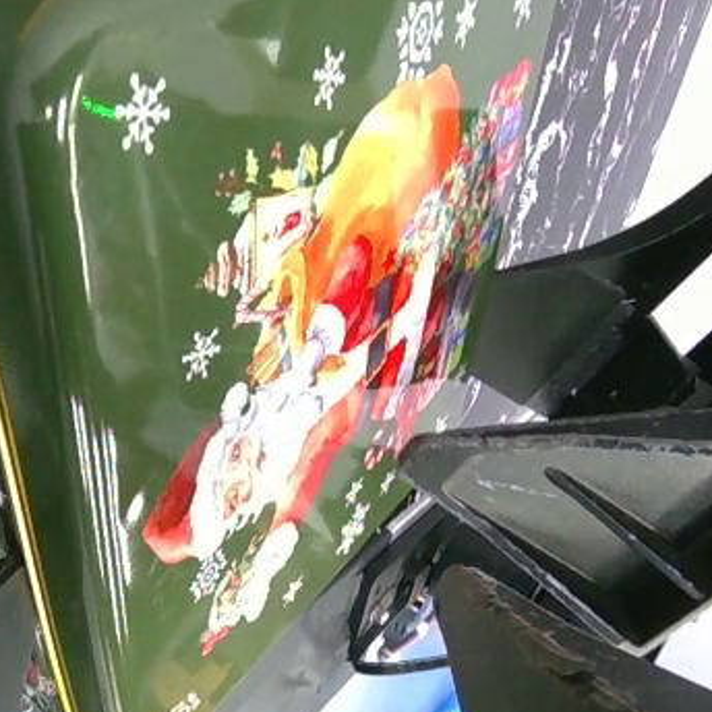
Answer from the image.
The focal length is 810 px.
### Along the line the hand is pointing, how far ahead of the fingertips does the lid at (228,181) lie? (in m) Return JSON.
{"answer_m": 0.020}

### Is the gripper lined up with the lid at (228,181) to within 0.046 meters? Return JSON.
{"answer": false}

